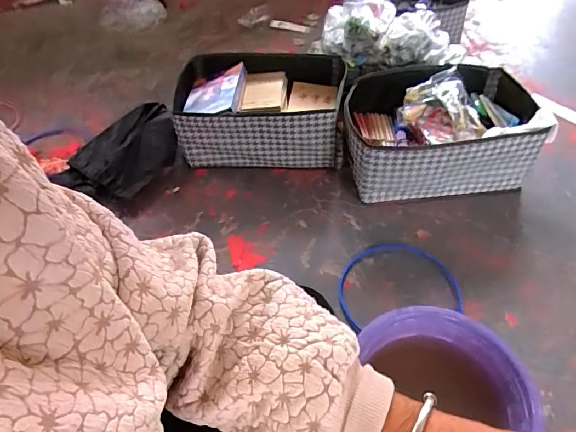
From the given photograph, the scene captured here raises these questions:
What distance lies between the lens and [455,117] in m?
1.081

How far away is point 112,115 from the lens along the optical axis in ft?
5.250

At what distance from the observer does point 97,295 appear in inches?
7.55

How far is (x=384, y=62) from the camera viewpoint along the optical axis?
1371 mm

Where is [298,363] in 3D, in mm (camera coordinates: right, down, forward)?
(6, 93, 263)

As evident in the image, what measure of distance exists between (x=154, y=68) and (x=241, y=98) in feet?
1.609

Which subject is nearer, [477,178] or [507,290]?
[507,290]

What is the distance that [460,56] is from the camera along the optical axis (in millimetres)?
1410

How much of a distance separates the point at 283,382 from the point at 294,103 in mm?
1070

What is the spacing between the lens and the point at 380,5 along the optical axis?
1353mm

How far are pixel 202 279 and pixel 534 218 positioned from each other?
1.038 metres

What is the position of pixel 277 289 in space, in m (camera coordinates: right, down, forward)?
(-0.009, 0.056, 0.319)

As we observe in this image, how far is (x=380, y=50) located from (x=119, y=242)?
1.278m

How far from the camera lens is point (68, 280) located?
17.7 cm

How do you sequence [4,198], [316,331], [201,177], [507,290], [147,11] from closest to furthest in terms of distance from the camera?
[4,198], [316,331], [507,290], [201,177], [147,11]

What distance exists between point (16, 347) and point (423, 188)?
40.21 inches

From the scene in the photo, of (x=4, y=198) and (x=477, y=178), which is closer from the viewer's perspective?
(x=4, y=198)

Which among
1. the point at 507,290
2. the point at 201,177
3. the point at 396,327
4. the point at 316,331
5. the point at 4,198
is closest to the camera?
the point at 4,198

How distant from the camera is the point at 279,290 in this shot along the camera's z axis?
1.038 feet

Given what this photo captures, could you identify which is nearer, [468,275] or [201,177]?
[468,275]

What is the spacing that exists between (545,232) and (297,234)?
609 mm

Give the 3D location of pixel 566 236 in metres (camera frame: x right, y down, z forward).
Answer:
(0.671, 0.049, 1.035)

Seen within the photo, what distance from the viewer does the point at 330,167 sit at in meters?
1.181
